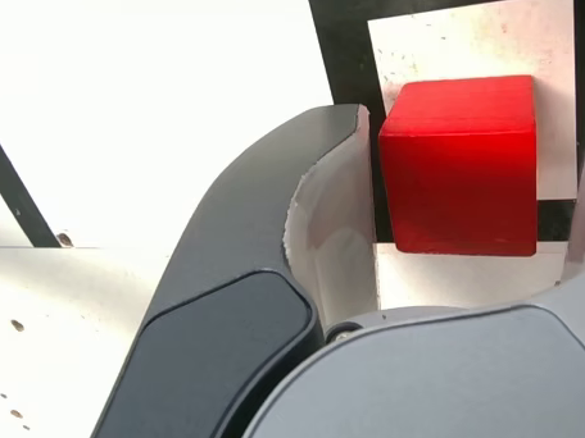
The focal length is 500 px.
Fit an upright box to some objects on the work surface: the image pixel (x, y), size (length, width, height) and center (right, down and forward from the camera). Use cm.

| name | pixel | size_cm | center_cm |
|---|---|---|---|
| red cube | [458, 156] | [3.9, 3.7, 4.5] | [5.1, -1.8, 14.2] |

